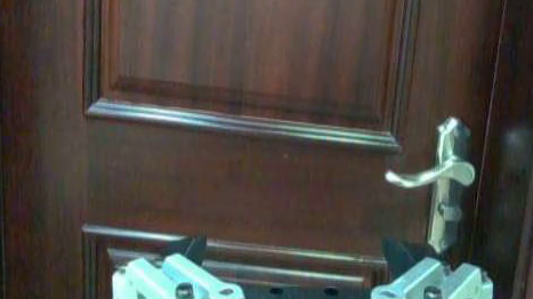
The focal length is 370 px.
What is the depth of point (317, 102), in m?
0.53
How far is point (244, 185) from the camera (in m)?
0.53
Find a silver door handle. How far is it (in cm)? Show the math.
Pixel: (455, 169)
Edges: (385, 175), (474, 171)
Span in pixels = √((474 − 385)² + (175 − 171)²) = 89 px
Physical span ≈ 11.7 cm
Distance = focal length × physical span / span in pixels = 370 × 11.7 / 89 = 48.6 cm
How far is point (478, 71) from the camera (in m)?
0.52
